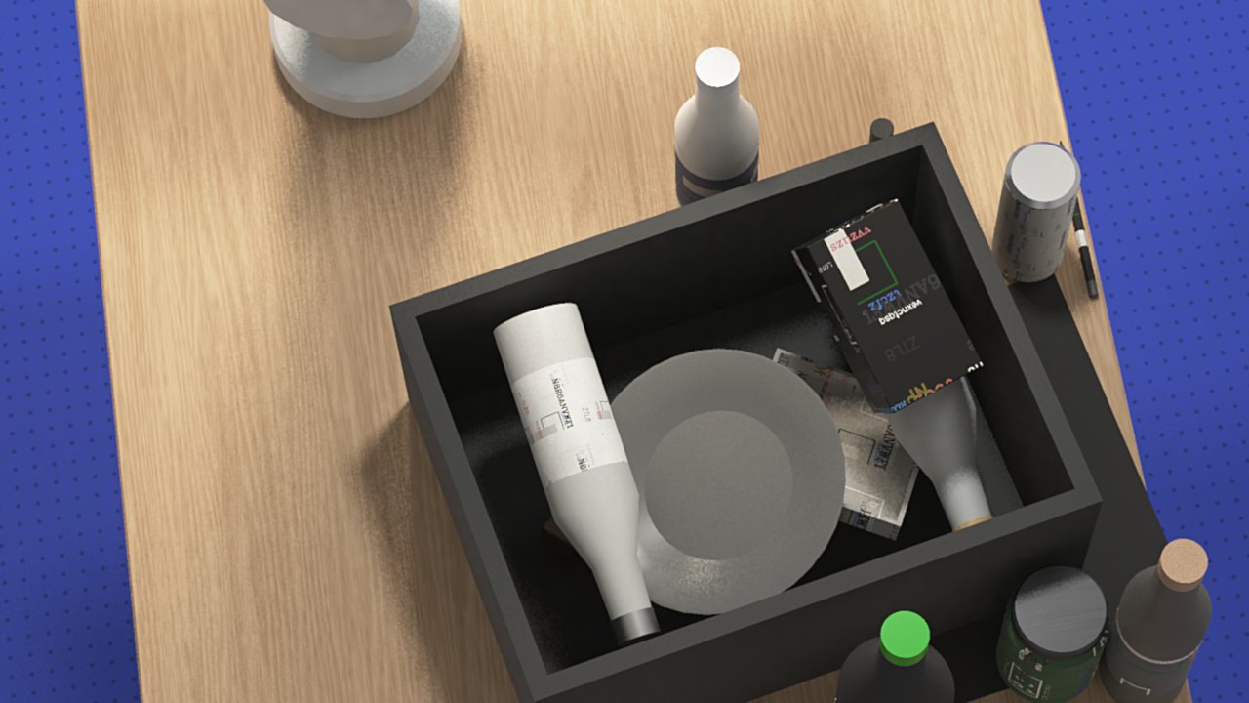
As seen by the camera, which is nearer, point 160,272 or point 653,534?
point 653,534

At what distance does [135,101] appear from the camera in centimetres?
263.1

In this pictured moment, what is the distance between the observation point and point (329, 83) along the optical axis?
259.4 cm

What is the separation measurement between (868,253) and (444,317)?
0.297 m

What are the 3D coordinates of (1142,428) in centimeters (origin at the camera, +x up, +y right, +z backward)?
(-7.5, 50.6, -339.4)

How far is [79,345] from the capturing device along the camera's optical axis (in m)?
3.453

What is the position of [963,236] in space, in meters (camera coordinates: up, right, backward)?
(0.079, 0.233, -2.383)

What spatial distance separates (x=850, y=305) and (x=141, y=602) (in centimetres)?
55.9

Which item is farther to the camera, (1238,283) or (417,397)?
(1238,283)

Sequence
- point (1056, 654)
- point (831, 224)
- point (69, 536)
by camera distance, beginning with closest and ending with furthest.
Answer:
point (1056, 654) < point (831, 224) < point (69, 536)

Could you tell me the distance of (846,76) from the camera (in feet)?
8.614

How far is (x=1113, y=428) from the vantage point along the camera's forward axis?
2508 millimetres

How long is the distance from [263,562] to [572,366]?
29.5 cm

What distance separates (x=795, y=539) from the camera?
92.81 inches

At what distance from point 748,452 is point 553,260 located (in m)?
0.188

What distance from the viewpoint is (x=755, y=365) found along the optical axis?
2385 mm

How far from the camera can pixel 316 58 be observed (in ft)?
8.537
